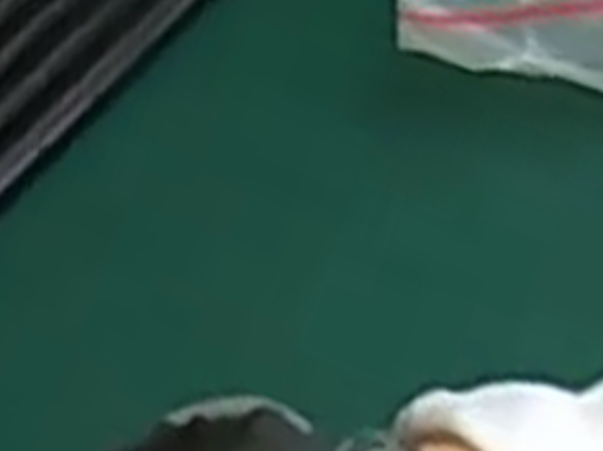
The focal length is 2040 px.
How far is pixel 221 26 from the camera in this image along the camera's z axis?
35.8 cm

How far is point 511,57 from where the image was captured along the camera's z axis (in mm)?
319

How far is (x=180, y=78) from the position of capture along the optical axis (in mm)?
351

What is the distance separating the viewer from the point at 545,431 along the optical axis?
25.3 cm

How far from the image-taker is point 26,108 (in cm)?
34.6

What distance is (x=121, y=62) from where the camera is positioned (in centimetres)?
35.2

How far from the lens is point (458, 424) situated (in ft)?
0.830
